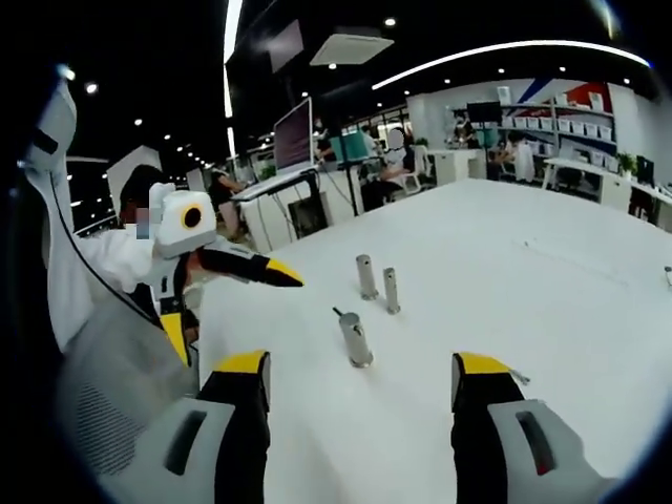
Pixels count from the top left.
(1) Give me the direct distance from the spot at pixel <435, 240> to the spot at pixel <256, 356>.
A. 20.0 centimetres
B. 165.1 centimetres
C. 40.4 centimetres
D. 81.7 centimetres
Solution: C
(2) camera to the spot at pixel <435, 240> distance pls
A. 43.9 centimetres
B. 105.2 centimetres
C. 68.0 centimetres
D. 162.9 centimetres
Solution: A
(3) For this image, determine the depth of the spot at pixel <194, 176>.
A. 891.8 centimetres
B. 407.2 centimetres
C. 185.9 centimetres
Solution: B
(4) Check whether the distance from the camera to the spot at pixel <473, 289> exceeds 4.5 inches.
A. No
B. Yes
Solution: B
